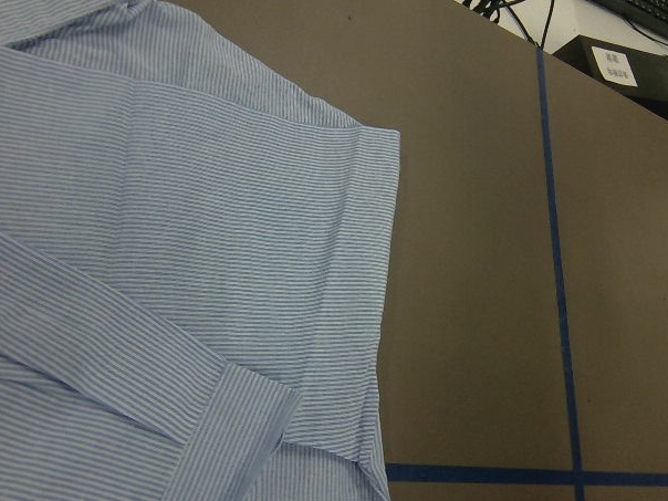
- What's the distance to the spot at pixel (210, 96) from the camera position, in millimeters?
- Its depth is about 312 millimeters.
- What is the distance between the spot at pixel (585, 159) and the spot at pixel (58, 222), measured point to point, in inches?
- approx 18 inches
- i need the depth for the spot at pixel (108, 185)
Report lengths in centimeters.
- 27 centimeters from the camera.
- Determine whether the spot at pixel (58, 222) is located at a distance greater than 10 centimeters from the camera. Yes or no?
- Yes.
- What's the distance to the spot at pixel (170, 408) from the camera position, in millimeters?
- The camera is 245 millimeters from the spot at pixel (170, 408).
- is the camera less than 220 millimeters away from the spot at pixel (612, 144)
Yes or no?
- No.
